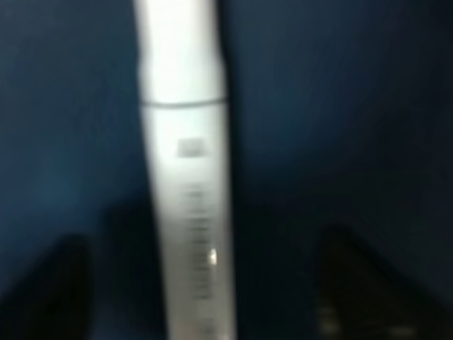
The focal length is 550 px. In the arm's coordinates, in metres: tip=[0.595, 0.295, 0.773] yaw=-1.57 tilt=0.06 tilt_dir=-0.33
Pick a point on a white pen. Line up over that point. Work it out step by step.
White pen: at (182, 84)
Going straight down, the gripper lands at: (197, 267)
Error right in the image ≈ -0.003 m
Error up in the image ≈ 0.042 m
Image right, in the arm's axes = (cos(yaw), sin(yaw)) = (cos(-1.57), sin(-1.57)) = (0.001, -1.000)
Image up, in the arm's axes = (-sin(yaw), cos(yaw)) = (1.000, 0.001)
Move = error right × image right + error up × image up = -0.003 × (0.001, -1.000) + 0.042 × (1.000, 0.001) = (0.042, 0.003) m
New position = tip + move = (0.595, 0.295) + (0.042, 0.003) = (0.637, 0.298) m
Distance to move = √(0.042² + 0.003²) = 0.042 m
Lined up before the move (within 0.02 m)? 0.042 ≥ 0.02, so no
